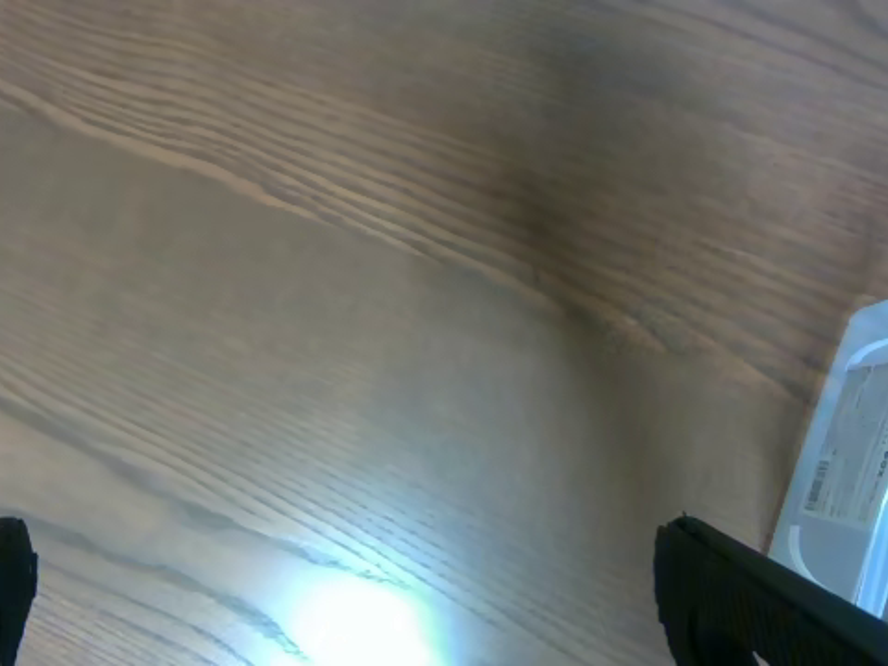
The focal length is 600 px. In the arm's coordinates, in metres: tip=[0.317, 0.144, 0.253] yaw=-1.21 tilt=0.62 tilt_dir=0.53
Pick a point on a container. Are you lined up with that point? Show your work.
Container: pixel (879, 415)
Going straight down, the gripper lands at: (410, 459)
Gap right in the picture ~ 0.227 m
Gap up in the picture ~ 0.027 m
Picture right, in the arm's axes = (cos(yaw), sin(yaw)) = (cos(-1.21), sin(-1.21)) = (0.353, -0.936)
Picture up, in the arm's axes = (-sin(yaw), cos(yaw)) = (0.936, 0.353)
Move = gap right * picture right + gap up * picture up = 0.227 * (0.353, -0.936) + 0.027 * (0.936, 0.353) = (0.105, -0.203) m
Goal = tip + move = (0.317, 0.144) + (0.105, -0.203) = (0.422, -0.059) m
Length of the move = sqrt(0.105**2 + (-0.203)**2) = 0.229 m
Lined up (within 0.02 m)? 0.229 >= 0.02, so no
